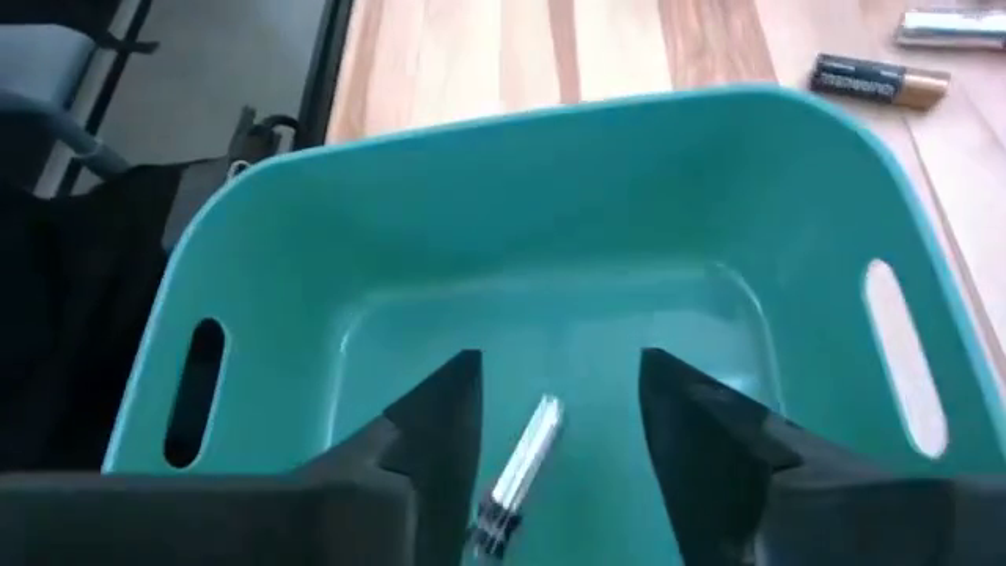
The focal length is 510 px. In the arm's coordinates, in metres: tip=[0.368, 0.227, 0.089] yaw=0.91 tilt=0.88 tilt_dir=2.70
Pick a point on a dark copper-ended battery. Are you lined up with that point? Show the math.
Dark copper-ended battery: at (885, 84)
Going straight down, the gripper lands at: (601, 444)
Offset right in the picture: about 0.128 m
Offset up in the picture: about 0.134 m
Picture right, in the arm's axes = (cos(yaw), sin(yaw)) = (cos(0.91), sin(0.91)) = (0.614, 0.790)
Picture up, in the arm's axes = (-sin(yaw), cos(yaw)) = (-0.790, 0.614)
Move = offset right * picture right + offset up * picture up = 0.128 * (0.614, 0.790) + 0.134 * (-0.790, 0.614) = (-0.027, 0.183) m
Target = tip + move = (0.368, 0.227) + (-0.027, 0.183) = (0.341, 0.410) m
Length of the move = sqrt((-0.027)^2 + 0.183^2) = 0.185 m
Lined up (within 0.02 m)? 0.185 >= 0.02, so no
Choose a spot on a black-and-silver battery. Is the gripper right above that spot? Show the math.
Black-and-silver battery: at (497, 518)
Going straight down, the gripper lands at: (601, 444)
Offset right in the picture: about -0.037 m
Offset up in the picture: about -0.025 m
Picture right, in the arm's axes = (cos(yaw), sin(yaw)) = (cos(0.91), sin(0.91)) = (0.614, 0.790)
Picture up, in the arm's axes = (-sin(yaw), cos(yaw)) = (-0.790, 0.614)
Move = offset right * picture right + offset up * picture up = -0.037 * (0.614, 0.790) + (-0.025) * (-0.790, 0.614) = (-0.003, -0.045) m
Target = tip + move = (0.368, 0.227) + (-0.003, -0.045) = (0.365, 0.182) m
Length of the move = sqrt((-0.003)^2 + (-0.045)^2) = 0.045 m
Lined up (within 0.02 m)? 0.045 >= 0.02, so no
